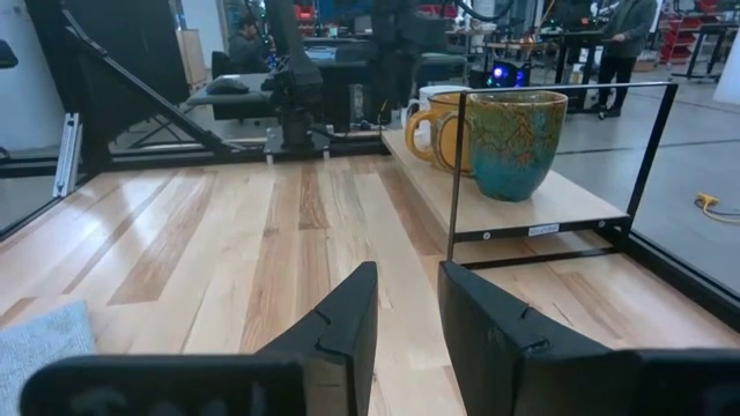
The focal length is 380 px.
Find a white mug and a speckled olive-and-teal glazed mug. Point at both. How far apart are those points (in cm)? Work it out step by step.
White mug: pixel (422, 134), depth ≈ 54.6 cm
Speckled olive-and-teal glazed mug: pixel (517, 119), depth ≈ 38.0 cm
Offset in the image plane ≈ 7.6 cm
Depth offset = 54.6 - 38.0 = 16.6 cm
Straight-line distance = √(offset in the image plane² + depth offset²) = √(7.6² + 16.6²) = 18.3 cm
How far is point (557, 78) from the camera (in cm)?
444.8
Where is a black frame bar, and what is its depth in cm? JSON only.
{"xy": [620, 223], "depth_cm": 40.5}
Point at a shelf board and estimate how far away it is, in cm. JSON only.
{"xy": [561, 202], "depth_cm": 43.3}
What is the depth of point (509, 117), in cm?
38.1
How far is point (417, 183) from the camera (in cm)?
49.7
